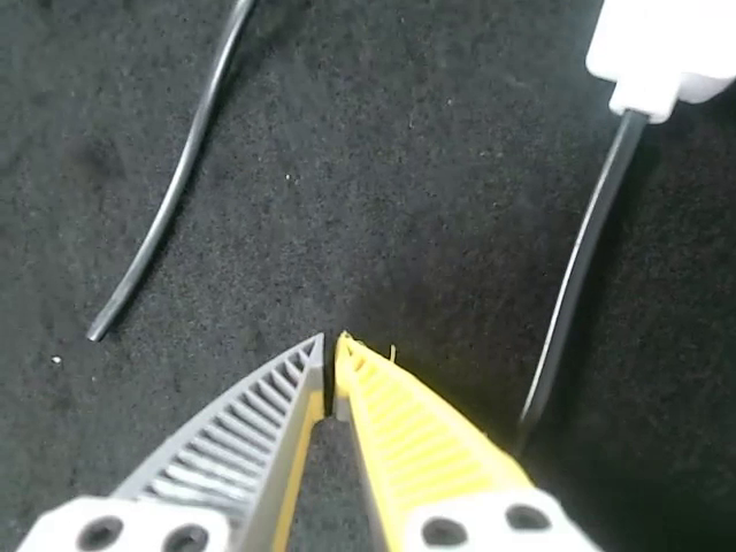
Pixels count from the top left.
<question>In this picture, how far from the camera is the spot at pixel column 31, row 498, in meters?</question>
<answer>0.164 meters or so.</answer>
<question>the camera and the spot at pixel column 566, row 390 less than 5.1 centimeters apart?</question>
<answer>No</answer>
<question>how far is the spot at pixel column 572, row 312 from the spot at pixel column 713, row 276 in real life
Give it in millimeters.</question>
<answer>roughly 30 millimeters</answer>
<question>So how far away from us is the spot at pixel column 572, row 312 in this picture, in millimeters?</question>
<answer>122 millimeters, roughly.</answer>
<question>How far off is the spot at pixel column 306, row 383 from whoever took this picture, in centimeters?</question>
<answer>11.0 centimeters or so.</answer>
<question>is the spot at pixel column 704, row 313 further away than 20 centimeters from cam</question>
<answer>No</answer>
